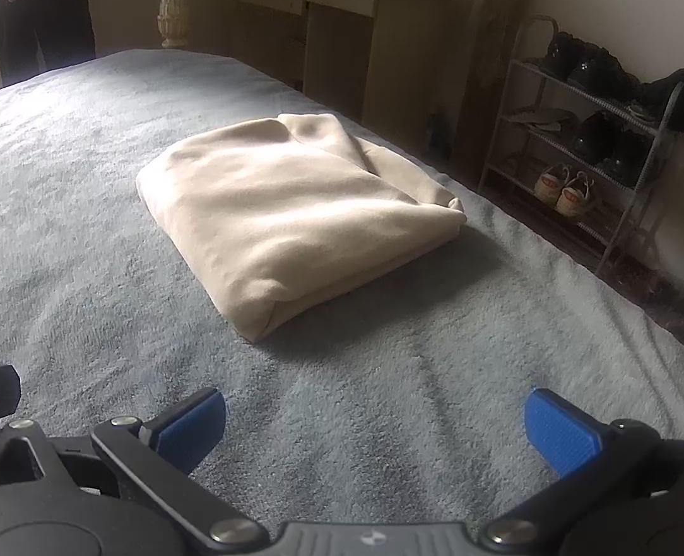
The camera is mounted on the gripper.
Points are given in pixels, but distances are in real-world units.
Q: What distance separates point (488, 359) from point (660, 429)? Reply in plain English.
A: distance from point (488, 359) to point (660, 429) is roughly 15.6cm
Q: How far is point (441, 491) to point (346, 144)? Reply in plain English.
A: A straight line from point (441, 491) to point (346, 144) would be 35.1cm long.
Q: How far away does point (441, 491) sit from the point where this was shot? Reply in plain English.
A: Point (441, 491) appears at a camera distance of 25.7cm.
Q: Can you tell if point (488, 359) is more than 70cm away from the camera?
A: no
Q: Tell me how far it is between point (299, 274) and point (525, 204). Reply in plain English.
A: The distance separating point (299, 274) and point (525, 204) is roughly 117.4cm.
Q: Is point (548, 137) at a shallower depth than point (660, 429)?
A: no
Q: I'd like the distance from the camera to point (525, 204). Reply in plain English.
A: In camera coordinates, point (525, 204) has a depth of 133.6cm.
